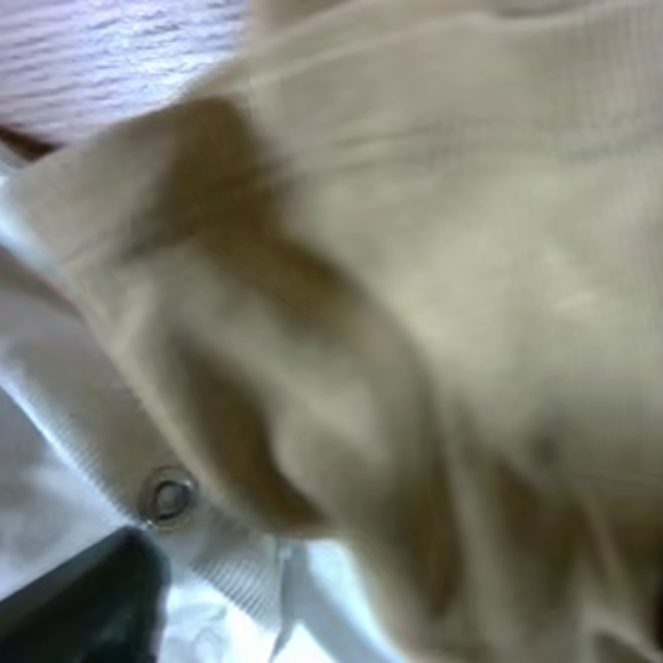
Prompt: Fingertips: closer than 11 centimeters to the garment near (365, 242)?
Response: yes

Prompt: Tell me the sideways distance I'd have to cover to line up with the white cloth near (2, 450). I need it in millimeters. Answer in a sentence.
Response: With respect to the gripper tips, the lateral displacement of the white cloth near (2, 450) is 85 millimeters to the left.

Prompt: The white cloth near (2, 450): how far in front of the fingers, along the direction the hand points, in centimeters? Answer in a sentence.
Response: Depth-wise, along the approach, the white cloth near (2, 450) lies in front of the fingers by 2.7 centimeters.

